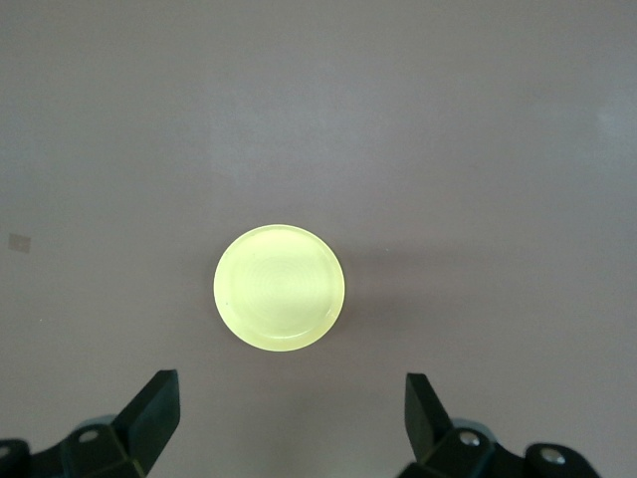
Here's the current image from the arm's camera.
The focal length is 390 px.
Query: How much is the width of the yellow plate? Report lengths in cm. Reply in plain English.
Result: Around 18.7 cm across.
